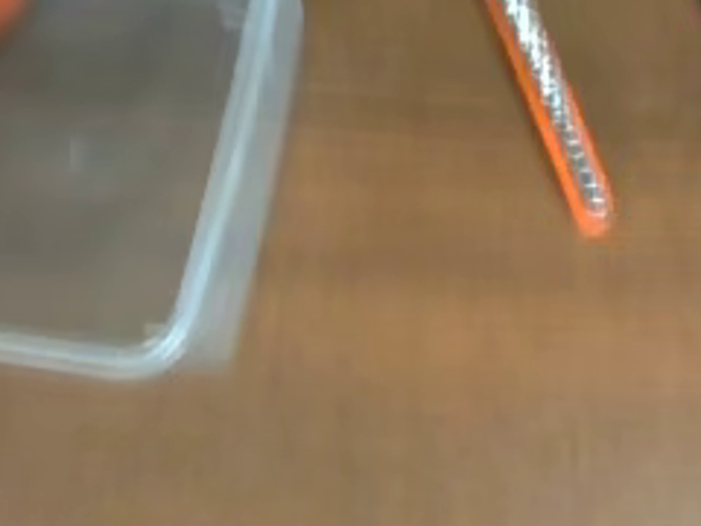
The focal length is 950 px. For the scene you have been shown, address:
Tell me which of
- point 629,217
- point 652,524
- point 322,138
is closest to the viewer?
point 652,524

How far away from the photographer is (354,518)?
36.9 centimetres

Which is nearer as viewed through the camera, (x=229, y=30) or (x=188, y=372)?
(x=188, y=372)

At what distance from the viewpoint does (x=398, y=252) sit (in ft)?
1.276

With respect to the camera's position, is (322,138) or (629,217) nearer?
(629,217)

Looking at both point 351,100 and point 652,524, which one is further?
point 351,100

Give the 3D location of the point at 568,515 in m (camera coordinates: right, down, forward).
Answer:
(0.082, 0.094, 0.359)

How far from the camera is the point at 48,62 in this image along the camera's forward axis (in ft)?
1.403

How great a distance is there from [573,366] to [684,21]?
15.7 cm

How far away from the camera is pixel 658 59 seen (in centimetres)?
39.2

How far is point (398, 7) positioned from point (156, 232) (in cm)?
14.3

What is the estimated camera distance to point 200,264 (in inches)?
11.90

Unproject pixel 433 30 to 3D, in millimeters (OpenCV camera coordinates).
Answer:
(37, -102, 408)

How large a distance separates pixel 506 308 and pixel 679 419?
7.8cm

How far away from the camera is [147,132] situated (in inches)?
16.33

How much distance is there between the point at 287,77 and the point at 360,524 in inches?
7.11

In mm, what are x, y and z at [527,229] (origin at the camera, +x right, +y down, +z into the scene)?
(73, -14, 384)

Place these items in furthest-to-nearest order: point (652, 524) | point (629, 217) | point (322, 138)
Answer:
point (322, 138) → point (629, 217) → point (652, 524)

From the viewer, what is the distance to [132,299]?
1.310 ft

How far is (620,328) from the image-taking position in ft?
1.216

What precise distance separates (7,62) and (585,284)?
0.888 feet

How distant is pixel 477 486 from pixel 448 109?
6.05 inches

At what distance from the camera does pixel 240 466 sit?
0.379 meters
